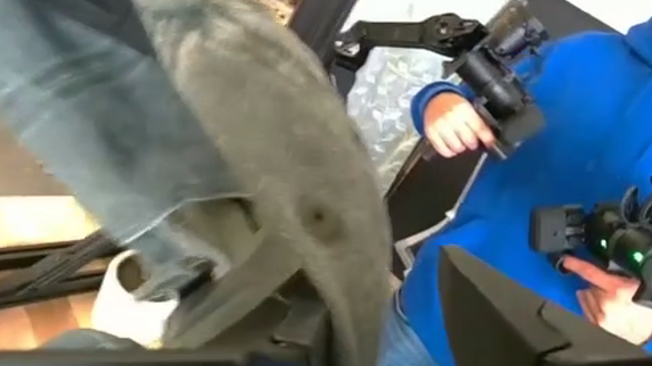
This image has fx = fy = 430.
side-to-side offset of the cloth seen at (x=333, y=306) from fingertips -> Maybe 15 millimeters left.
